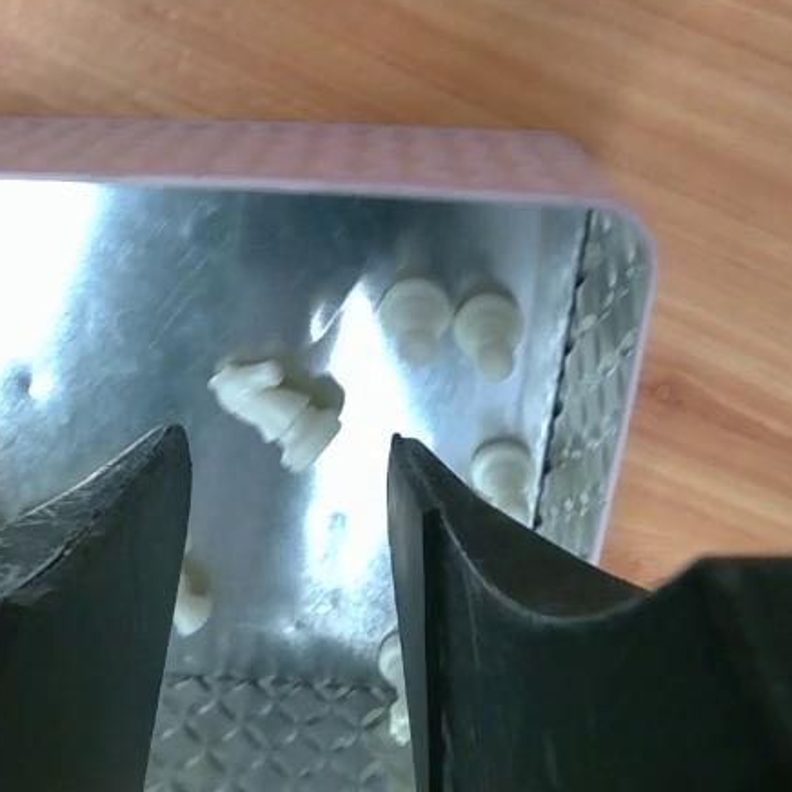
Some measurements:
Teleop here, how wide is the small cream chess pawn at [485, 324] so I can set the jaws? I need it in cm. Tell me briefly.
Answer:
It measures about 1.5 centimetres.
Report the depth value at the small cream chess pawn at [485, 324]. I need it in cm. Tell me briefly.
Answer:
I'd say 17.8 centimetres.
